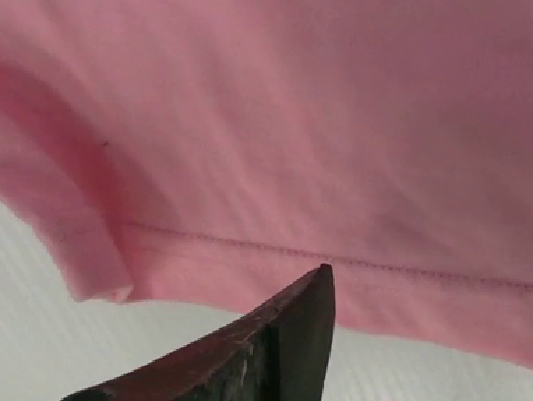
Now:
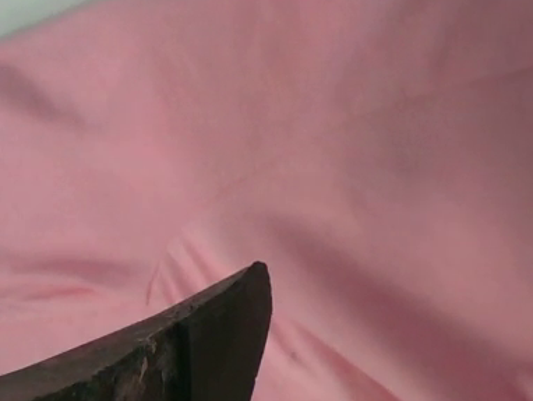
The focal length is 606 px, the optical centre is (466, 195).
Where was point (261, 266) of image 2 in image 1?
on the gripper
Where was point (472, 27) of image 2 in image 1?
out of view
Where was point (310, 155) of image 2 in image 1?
out of view
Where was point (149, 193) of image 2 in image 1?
out of view
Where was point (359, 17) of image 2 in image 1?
out of view
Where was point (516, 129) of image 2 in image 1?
out of view
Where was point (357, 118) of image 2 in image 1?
out of view
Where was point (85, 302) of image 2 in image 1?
out of view
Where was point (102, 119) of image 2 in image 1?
out of view
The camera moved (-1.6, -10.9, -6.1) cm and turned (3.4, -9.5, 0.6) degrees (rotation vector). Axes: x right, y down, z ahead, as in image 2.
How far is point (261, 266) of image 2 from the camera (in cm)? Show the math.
Match in image 1: it moves with the camera, so can't triangulate
Estimated depth ≈ 14.4 cm
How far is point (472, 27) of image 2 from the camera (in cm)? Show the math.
Match in image 1: out of view, so can't triangulate
Estimated depth ≈ 15.7 cm
